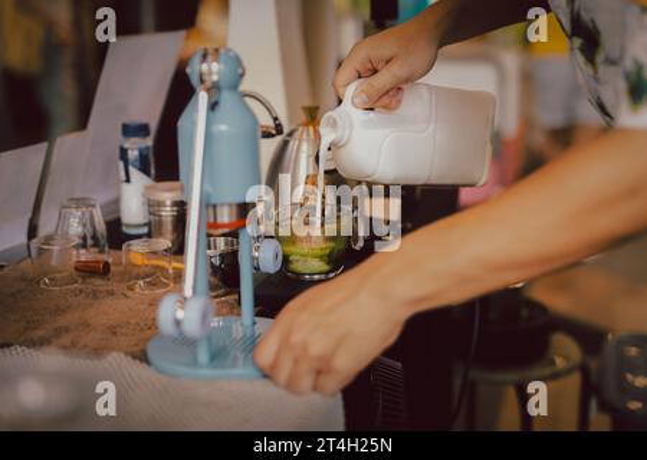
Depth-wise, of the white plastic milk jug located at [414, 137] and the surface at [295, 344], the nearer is the surface at [295, 344].
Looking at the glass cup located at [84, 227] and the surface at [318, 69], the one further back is the surface at [318, 69].
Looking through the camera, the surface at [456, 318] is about 230 cm away.
